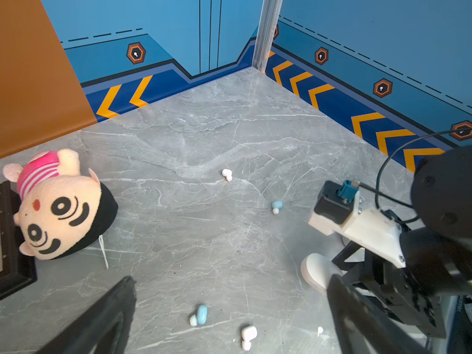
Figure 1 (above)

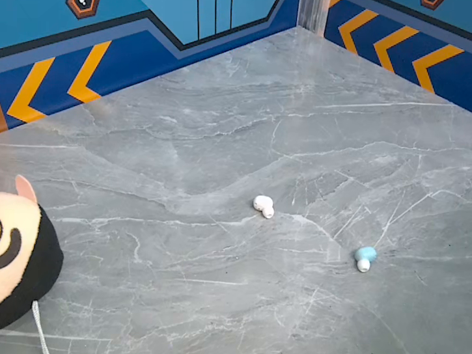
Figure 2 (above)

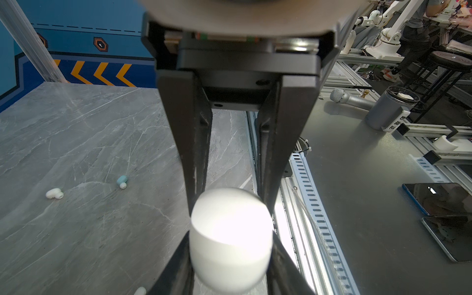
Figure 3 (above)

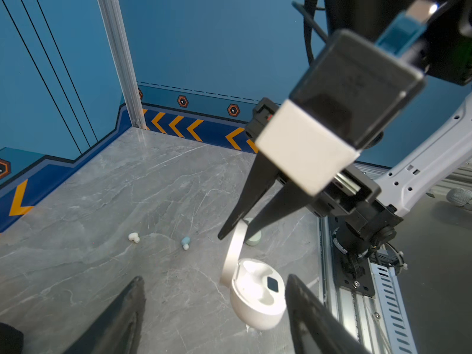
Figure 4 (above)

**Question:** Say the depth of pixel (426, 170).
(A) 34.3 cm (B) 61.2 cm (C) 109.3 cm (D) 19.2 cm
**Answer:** A

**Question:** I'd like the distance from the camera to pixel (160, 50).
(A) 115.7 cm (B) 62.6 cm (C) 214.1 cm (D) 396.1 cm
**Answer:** B

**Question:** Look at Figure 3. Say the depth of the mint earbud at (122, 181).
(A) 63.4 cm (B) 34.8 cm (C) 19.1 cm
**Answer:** B

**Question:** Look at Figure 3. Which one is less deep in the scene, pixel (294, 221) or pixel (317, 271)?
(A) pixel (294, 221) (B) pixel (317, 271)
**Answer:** B

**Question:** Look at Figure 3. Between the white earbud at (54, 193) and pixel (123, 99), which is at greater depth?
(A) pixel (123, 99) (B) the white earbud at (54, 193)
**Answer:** A

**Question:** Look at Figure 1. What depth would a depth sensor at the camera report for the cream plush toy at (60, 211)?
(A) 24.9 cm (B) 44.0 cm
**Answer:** A

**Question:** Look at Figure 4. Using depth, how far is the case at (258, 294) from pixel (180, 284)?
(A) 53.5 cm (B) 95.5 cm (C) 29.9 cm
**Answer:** C

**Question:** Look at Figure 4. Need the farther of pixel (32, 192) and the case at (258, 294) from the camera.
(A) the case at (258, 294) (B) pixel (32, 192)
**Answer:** B

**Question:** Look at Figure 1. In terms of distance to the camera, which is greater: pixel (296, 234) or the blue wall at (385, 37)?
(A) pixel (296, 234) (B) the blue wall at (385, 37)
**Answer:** B

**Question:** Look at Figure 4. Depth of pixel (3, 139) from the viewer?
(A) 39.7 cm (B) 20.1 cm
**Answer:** A

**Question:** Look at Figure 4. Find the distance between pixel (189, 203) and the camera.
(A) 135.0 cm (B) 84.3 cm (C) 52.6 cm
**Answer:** C

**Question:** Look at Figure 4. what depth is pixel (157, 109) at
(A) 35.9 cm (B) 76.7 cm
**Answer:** B

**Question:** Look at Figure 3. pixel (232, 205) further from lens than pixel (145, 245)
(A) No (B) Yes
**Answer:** A

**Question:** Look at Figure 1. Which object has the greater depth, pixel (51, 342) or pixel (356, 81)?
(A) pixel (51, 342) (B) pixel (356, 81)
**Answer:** B

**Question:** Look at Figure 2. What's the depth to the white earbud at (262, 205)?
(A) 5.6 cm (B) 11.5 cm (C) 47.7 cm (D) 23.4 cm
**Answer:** C

